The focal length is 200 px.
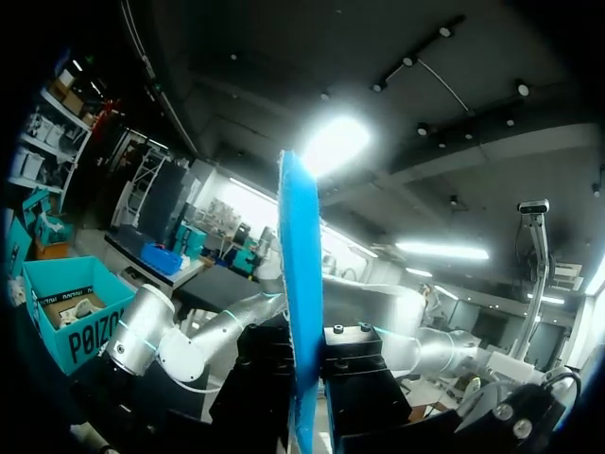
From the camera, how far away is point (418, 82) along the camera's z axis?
1.267 m

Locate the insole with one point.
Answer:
(300,283)

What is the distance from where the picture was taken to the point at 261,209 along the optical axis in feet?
15.595

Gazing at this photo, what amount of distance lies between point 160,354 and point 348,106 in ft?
8.622

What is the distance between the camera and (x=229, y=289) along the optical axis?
5.577 feet

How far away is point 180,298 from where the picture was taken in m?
1.140

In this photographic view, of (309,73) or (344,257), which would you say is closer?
(309,73)

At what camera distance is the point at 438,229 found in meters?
3.694

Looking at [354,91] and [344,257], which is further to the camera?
[344,257]

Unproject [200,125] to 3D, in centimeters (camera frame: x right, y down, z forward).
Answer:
(-226.3, -225.6, 342.0)

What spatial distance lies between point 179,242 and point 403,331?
2056 mm

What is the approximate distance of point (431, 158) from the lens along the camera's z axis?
188.6 centimetres

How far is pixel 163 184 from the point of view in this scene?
1.515m

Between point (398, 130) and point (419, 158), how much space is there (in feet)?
1.417

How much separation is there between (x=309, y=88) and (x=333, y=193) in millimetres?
2509

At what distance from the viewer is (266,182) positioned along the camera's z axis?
4684mm

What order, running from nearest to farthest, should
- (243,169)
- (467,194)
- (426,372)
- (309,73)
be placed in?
(426,372), (309,73), (467,194), (243,169)

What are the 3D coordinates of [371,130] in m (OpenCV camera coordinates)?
(0.837, -1.308, 2.277)
